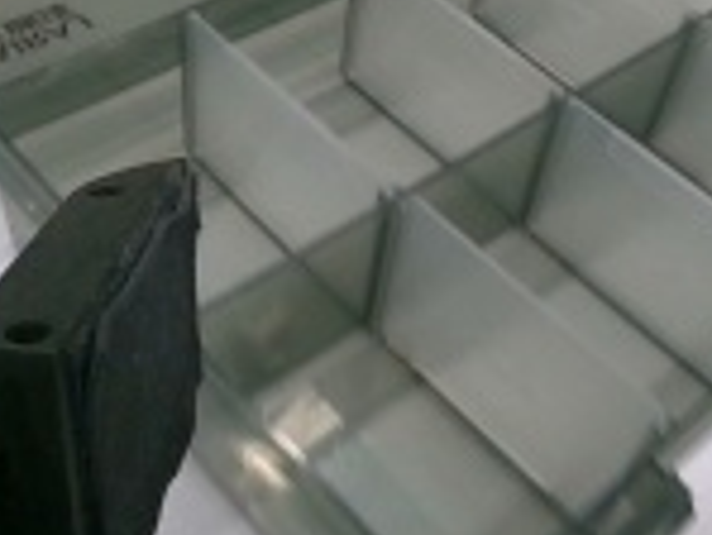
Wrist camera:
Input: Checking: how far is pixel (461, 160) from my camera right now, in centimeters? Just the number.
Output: 19.7
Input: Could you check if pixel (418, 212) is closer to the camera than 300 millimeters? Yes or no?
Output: yes
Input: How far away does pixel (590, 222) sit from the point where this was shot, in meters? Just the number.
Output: 0.222
